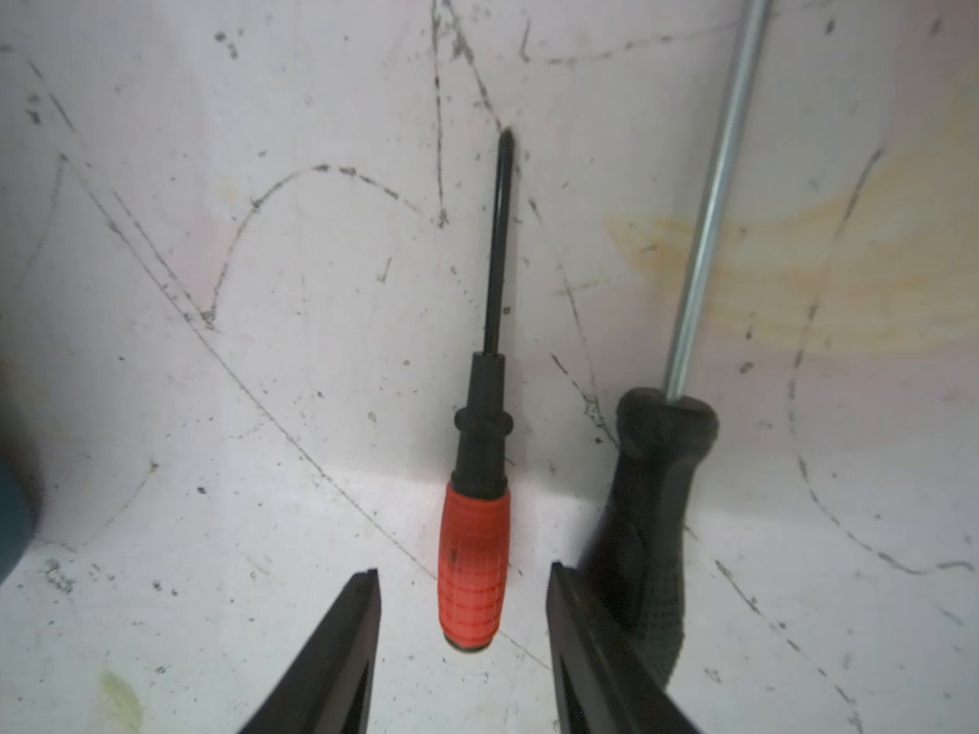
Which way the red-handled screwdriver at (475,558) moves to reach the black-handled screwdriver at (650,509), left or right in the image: right.
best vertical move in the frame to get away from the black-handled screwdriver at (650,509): down
